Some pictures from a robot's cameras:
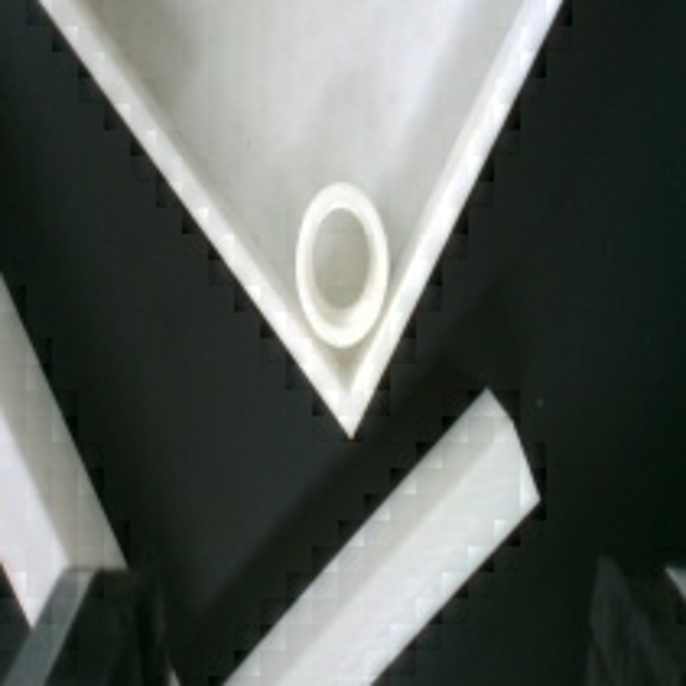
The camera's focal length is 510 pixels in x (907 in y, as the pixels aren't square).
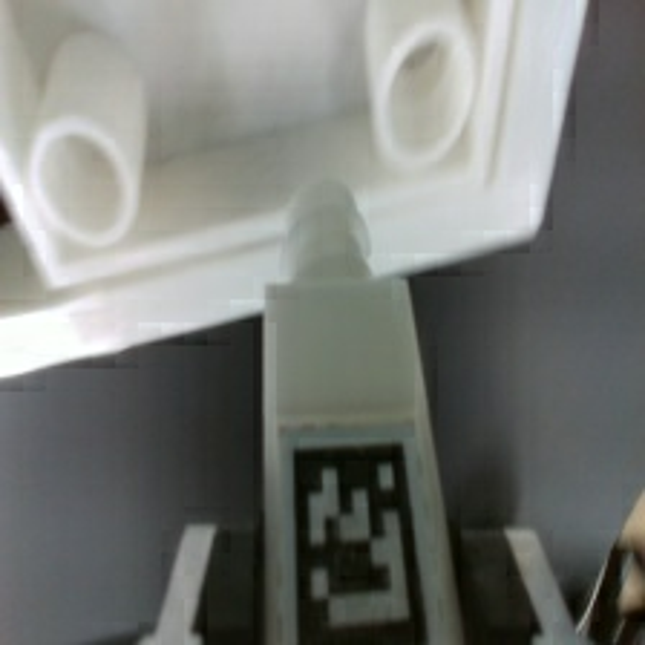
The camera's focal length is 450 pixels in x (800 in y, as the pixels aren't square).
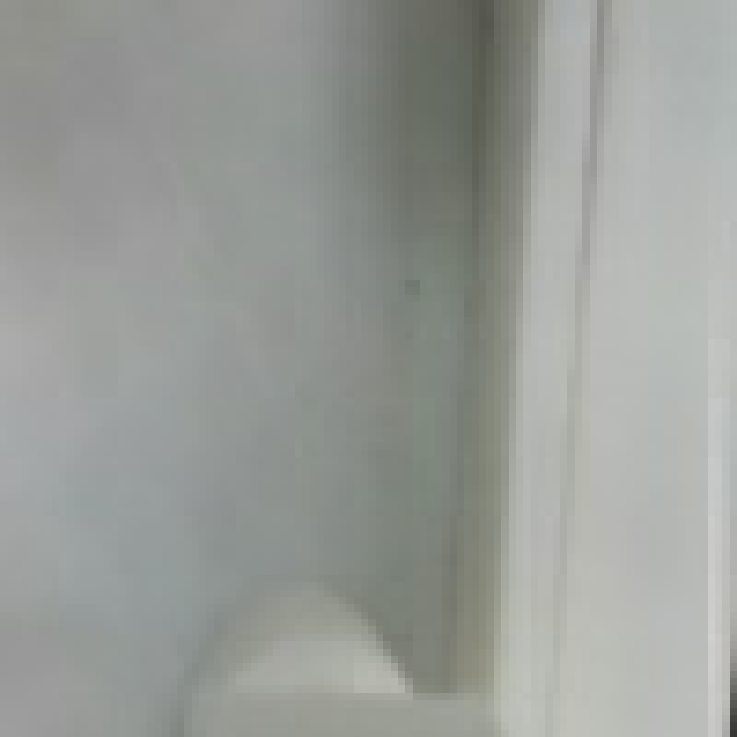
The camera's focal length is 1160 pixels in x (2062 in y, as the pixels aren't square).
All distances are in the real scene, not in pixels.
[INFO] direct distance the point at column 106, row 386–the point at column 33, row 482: 12 mm
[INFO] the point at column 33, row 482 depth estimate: 150 mm
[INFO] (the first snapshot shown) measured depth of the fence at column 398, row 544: 193 mm
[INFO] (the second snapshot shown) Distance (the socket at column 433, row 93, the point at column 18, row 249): 170 mm
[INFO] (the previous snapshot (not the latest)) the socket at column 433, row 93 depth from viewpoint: 167 mm
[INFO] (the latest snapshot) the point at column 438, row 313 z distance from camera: 156 mm
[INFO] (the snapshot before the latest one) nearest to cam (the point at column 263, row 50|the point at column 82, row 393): the point at column 263, row 50
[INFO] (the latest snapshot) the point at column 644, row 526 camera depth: 134 mm
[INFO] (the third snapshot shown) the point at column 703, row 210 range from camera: 134 mm
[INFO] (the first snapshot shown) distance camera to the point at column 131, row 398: 210 mm
